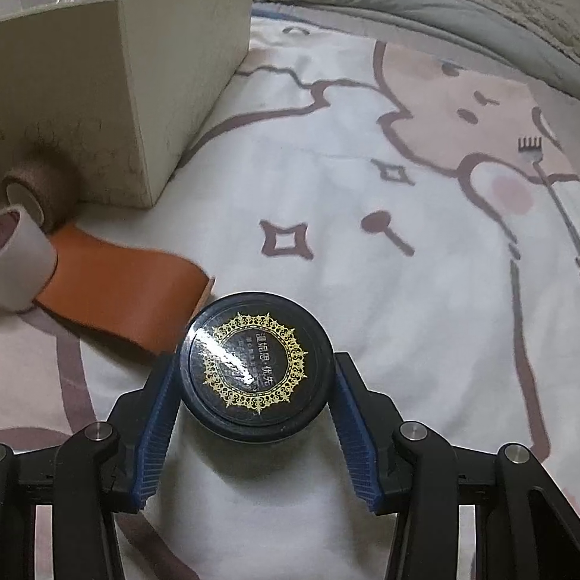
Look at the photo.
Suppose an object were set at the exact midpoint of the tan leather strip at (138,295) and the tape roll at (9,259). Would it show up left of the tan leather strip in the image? Yes.
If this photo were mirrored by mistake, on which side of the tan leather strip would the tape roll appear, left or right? Right.
